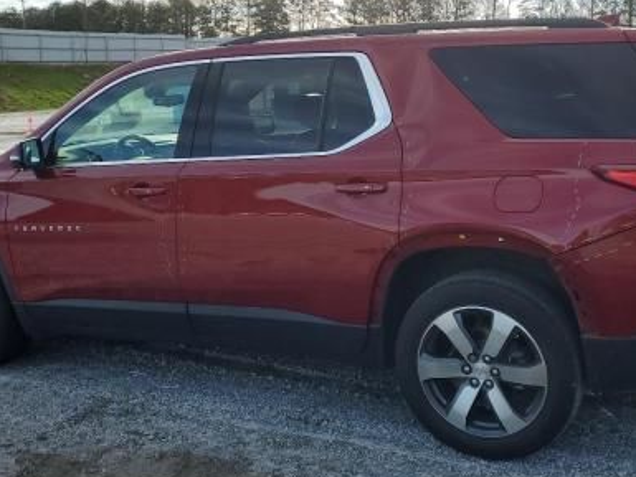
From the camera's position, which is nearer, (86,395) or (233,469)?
(233,469)

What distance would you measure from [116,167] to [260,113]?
2.93 ft

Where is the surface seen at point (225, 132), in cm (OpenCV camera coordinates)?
(-46, -53, 443)

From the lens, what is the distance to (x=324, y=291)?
412 cm

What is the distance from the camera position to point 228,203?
4297 millimetres

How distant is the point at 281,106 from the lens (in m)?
4.29

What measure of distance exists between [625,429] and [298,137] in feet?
6.73

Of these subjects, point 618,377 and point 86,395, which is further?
point 86,395

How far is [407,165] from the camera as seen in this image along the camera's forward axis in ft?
12.6

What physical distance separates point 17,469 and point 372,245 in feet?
6.07

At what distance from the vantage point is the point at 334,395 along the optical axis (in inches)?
184

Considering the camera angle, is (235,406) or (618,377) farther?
(235,406)

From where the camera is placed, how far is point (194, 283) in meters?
4.48

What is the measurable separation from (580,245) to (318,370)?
2.00 meters

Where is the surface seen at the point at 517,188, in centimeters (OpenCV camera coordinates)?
(82, -20, 362)

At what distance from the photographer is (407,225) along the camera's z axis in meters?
3.83

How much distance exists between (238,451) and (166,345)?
1.71 meters

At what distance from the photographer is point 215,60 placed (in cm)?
456

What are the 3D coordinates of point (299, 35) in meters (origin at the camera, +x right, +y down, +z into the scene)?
(-0.09, -1.05, 4.54)

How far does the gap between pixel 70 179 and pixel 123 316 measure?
2.63 ft

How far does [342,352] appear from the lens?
165 inches
